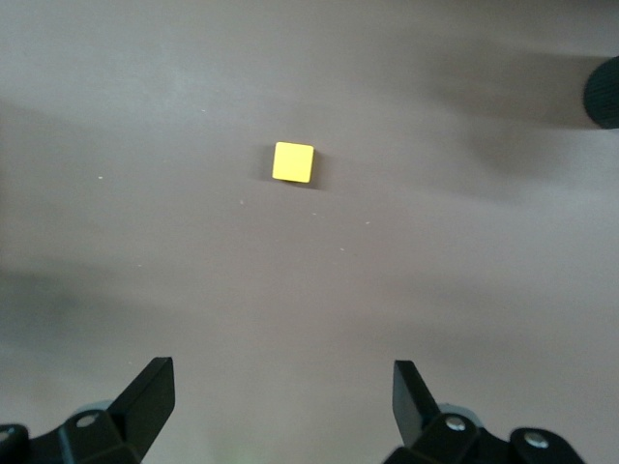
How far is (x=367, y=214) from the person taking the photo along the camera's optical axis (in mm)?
556

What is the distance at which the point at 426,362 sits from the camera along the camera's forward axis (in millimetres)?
592

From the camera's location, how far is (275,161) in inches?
20.17

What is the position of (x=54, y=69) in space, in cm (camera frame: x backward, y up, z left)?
(-54.0, 24.0, 37.5)

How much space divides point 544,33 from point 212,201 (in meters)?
0.519

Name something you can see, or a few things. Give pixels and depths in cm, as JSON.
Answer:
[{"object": "yellow block", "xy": [293, 162], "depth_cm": 51.1}]

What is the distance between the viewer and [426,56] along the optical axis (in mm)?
515

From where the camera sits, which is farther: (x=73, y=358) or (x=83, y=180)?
(x=73, y=358)

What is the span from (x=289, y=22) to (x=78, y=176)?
1.271 ft

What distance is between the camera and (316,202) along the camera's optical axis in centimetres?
55.7

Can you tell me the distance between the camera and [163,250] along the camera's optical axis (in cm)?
58.0

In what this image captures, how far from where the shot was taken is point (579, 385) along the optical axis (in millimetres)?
587

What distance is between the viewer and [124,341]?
2.004 feet

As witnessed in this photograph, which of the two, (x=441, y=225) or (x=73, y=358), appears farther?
(x=73, y=358)

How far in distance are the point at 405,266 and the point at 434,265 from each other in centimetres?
4.4

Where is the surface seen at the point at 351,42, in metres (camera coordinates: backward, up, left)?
(-0.516, 0.266, -0.055)

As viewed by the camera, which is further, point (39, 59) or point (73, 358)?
point (73, 358)

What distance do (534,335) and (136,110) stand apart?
2.271ft
